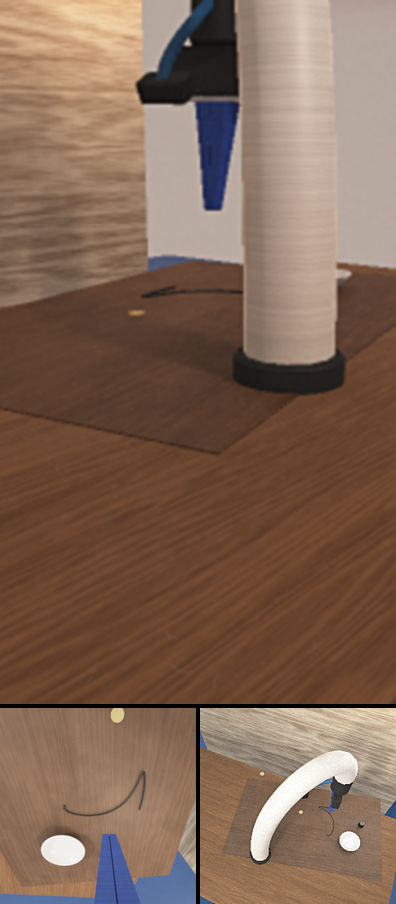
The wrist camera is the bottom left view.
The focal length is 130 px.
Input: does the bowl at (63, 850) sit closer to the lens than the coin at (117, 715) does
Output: No.
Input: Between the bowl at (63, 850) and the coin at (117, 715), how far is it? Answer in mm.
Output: 281
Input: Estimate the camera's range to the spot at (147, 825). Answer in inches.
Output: 11.4
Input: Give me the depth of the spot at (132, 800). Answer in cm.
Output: 25.7
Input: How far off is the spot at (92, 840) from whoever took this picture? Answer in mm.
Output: 304
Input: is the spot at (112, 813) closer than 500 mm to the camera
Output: Yes.
